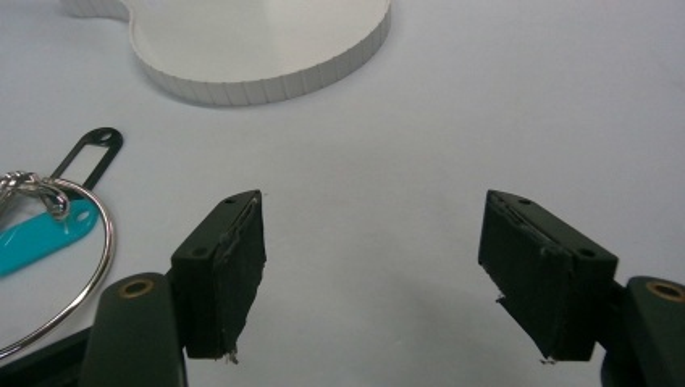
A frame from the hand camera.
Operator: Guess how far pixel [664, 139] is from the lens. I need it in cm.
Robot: roughly 16.5 cm
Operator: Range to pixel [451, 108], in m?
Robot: roughly 0.184 m
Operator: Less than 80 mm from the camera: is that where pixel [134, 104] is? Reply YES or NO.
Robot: NO
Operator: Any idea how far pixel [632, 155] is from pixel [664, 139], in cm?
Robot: roughly 2.1 cm
